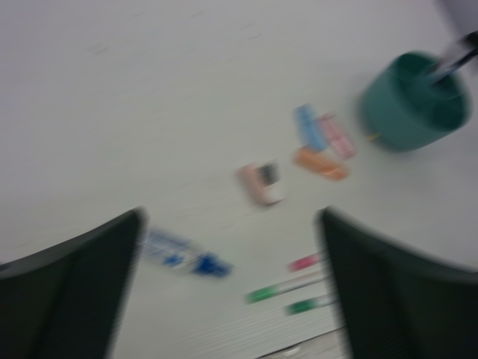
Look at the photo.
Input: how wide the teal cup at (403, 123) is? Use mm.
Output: 138
